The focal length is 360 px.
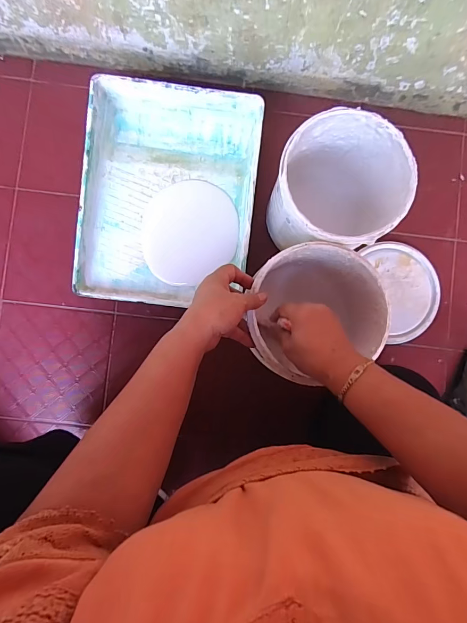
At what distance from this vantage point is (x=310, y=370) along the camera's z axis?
1.327ft

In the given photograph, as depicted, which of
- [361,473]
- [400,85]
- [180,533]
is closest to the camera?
[180,533]

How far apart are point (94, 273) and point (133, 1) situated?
405 mm

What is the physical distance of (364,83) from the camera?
24.37 inches

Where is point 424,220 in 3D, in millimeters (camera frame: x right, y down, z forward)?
(351, -167, 659)

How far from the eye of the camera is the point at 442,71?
0.575 meters

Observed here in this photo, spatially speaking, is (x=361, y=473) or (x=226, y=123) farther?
(x=226, y=123)

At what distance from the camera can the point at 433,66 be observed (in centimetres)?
56.6

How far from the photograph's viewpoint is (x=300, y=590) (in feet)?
0.592

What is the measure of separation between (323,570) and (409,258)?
574 mm

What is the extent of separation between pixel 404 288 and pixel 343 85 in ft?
1.231

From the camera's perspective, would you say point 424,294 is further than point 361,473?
Yes

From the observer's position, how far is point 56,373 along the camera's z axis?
24.85 inches

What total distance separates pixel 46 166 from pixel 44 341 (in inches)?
12.40

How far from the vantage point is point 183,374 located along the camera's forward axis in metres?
0.355

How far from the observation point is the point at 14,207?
63.6 cm

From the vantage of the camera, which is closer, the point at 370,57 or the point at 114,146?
the point at 370,57

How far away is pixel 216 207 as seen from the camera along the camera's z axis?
2.052ft

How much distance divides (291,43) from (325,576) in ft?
2.197

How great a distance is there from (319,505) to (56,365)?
0.537m

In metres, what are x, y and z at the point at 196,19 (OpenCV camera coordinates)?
(-0.056, -0.438, 0.538)

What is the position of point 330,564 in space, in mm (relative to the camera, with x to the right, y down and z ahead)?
(51, 135, 191)

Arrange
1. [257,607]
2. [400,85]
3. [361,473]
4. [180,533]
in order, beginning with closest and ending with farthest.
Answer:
1. [257,607]
2. [180,533]
3. [361,473]
4. [400,85]
